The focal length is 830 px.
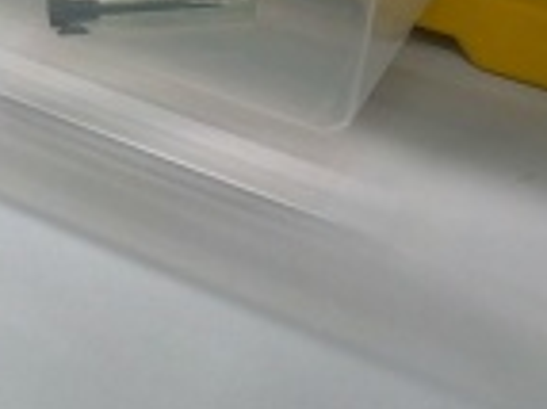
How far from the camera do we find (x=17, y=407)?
15.3 centimetres

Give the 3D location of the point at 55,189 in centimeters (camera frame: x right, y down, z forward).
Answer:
(-5.2, -0.4, 19.5)

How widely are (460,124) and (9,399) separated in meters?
0.136

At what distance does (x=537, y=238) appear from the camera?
19.7 centimetres

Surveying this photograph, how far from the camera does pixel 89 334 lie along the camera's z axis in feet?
0.545

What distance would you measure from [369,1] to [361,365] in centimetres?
7.1

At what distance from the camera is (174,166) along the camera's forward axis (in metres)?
0.205

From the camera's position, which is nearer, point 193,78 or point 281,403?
point 281,403

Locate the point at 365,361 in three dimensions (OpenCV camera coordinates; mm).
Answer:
(18, 31, 168)

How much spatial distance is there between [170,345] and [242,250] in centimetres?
3.0

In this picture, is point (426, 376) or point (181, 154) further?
point (181, 154)

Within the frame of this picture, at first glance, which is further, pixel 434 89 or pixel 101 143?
pixel 434 89

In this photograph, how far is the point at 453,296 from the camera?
182 mm

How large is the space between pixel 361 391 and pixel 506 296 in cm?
4.3

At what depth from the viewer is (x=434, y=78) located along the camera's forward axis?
24.2 centimetres

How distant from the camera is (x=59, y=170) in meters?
0.201

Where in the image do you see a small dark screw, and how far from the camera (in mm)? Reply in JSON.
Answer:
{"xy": [147, 1], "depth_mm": 181}

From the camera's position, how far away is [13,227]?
0.185 meters
